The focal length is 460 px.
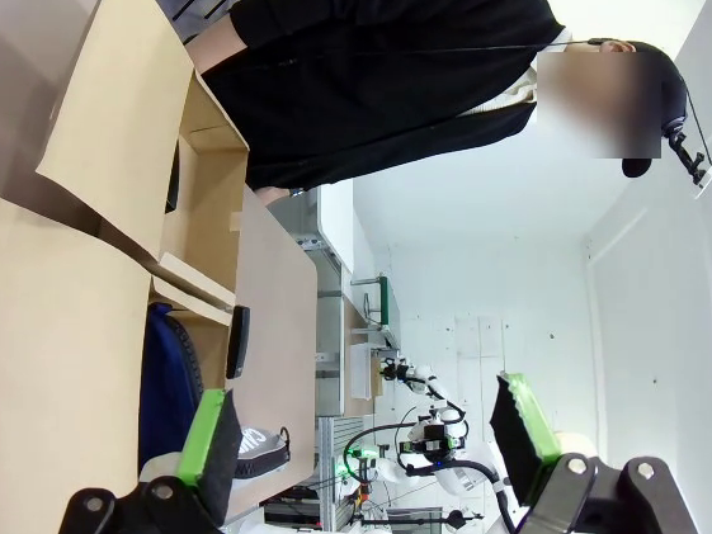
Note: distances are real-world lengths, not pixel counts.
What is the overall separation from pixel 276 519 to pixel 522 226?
2.581 m

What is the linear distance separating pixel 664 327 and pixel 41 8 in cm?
282.1

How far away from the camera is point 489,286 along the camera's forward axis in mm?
3412

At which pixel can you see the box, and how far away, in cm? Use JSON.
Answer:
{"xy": [53, 346], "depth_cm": 26.2}

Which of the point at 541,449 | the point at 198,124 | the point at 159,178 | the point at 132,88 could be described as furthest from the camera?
the point at 198,124

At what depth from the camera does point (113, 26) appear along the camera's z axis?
0.295m

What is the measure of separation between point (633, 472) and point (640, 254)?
290.7cm

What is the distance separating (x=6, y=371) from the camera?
215mm

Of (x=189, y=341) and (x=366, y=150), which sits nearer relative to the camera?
(x=189, y=341)

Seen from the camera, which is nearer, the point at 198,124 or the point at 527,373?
the point at 198,124

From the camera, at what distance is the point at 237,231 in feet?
2.011

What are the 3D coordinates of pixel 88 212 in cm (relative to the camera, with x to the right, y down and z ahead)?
(-27.8, -5.8, 42.1)

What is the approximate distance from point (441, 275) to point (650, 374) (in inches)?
68.23

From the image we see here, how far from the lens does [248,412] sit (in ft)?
2.549

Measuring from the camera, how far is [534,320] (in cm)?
326.3

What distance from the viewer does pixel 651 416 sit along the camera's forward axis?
2.245 meters

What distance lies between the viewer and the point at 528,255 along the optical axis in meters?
3.407

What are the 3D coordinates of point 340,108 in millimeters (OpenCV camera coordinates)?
(-24, -266, 740)
